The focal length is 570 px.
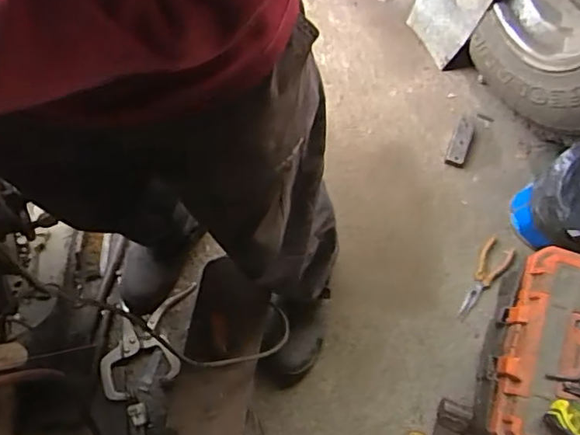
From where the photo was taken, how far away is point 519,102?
1310 millimetres

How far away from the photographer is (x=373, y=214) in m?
1.335

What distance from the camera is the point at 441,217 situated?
1317 millimetres

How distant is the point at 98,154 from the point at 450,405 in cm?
84.3

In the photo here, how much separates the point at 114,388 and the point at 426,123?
3.016 feet

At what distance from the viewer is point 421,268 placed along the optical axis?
4.215 ft

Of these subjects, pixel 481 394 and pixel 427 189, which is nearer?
pixel 481 394

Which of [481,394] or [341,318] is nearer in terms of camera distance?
[481,394]

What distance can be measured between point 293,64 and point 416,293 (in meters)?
0.833

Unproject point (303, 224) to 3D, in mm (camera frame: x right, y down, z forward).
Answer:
(18, 11, 779)

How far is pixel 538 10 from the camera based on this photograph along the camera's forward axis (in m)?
1.203

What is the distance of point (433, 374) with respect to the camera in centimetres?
120.3

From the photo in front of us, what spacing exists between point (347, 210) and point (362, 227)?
0.178 ft

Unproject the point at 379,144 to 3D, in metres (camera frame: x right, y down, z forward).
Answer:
(0.203, -0.164, 1.354)

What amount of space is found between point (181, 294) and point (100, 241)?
0.683 feet

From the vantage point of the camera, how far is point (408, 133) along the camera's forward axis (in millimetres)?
1382

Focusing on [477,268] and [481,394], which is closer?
[481,394]

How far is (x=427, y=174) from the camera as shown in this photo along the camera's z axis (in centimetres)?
133.9

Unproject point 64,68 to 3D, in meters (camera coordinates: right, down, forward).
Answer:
(-0.073, -0.048, 0.186)

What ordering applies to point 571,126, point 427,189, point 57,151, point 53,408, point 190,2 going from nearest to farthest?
point 190,2 < point 57,151 < point 53,408 < point 571,126 < point 427,189

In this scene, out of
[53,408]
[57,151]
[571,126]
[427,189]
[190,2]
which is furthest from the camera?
[427,189]

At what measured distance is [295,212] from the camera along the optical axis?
2.502 ft

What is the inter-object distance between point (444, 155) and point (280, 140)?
84.9 centimetres
